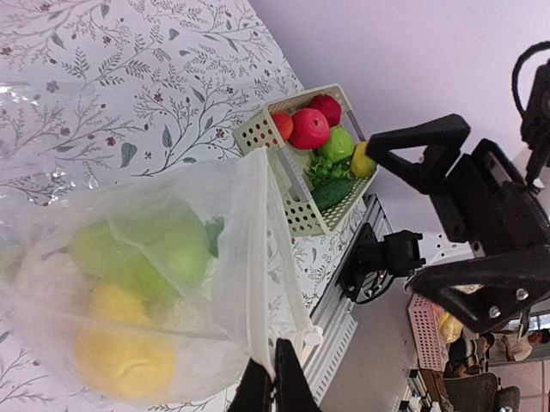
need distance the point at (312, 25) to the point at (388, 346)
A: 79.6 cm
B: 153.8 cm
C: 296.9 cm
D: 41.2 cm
A
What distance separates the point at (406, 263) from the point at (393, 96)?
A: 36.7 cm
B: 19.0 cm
A
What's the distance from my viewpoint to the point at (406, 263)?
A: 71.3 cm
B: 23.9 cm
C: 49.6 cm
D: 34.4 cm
C
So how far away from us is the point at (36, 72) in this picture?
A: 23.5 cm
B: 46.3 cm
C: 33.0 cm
A
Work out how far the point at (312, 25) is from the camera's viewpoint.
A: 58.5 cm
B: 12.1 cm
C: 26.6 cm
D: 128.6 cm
A
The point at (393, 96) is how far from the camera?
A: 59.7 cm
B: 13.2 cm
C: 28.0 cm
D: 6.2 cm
A
